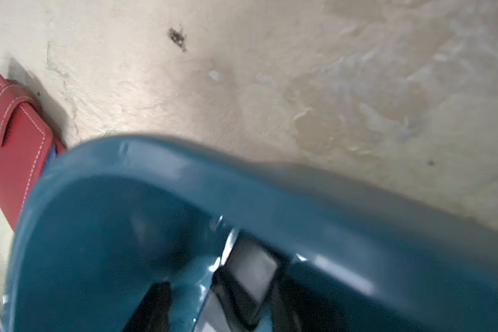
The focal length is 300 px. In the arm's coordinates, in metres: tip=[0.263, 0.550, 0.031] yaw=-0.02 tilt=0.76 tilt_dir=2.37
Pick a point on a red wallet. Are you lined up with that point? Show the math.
Red wallet: pixel (15, 143)
Going straight down, the gripper lands at: (247, 284)
Gap right in the image: about -0.157 m
Gap up in the image: about 0.046 m
Image right, in the arm's axes = (cos(yaw), sin(yaw)) = (cos(-0.02), sin(-0.02)) = (1.000, -0.020)
Image up, in the arm's axes = (-sin(yaw), cos(yaw)) = (0.020, 1.000)
Move = gap right * image right + gap up * image up = -0.157 * (1.000, -0.020) + 0.046 * (0.020, 1.000) = (-0.156, 0.049) m
Target = tip + move = (0.263, 0.550) + (-0.156, 0.049) = (0.107, 0.599) m
Length of the move = sqrt((-0.156)^2 + 0.049^2) = 0.164 m
Lined up (within 0.02 m)? 0.164 >= 0.02, so no
